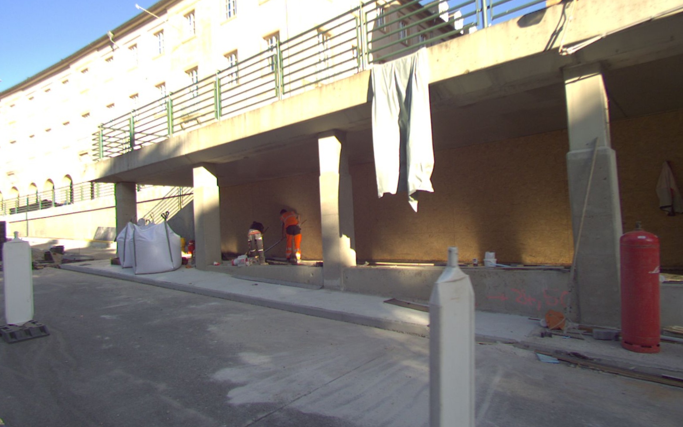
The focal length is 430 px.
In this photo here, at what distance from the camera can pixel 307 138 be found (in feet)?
26.8

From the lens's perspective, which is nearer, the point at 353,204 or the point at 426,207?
the point at 353,204

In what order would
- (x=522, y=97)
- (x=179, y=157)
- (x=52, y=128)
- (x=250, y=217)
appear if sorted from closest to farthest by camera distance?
(x=522, y=97), (x=179, y=157), (x=250, y=217), (x=52, y=128)

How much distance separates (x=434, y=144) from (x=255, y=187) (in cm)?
1007

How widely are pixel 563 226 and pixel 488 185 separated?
1.78 meters

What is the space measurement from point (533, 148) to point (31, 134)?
46598 mm

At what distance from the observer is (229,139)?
29.1 ft

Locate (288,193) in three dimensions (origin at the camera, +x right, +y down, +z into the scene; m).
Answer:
(-1.72, -0.65, 14.10)

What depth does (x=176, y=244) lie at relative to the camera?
10553 millimetres

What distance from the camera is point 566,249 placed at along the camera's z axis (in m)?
9.04

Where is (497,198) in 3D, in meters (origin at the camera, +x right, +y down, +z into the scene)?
(3.53, -0.34, 9.93)

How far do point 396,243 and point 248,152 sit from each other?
4.72 metres

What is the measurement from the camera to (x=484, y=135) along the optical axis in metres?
9.46

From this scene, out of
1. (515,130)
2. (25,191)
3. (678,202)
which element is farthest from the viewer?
(25,191)

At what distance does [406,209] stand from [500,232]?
2.51 meters

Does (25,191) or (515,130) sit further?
(25,191)

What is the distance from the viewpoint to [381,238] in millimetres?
11917

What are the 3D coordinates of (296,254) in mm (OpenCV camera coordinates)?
(-1372, 1196, 13195)

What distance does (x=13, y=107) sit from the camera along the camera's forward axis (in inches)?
1678

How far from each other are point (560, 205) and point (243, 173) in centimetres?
831

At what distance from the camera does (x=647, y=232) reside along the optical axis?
4.24 m

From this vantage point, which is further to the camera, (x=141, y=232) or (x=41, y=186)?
(x=41, y=186)

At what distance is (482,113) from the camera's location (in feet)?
25.2
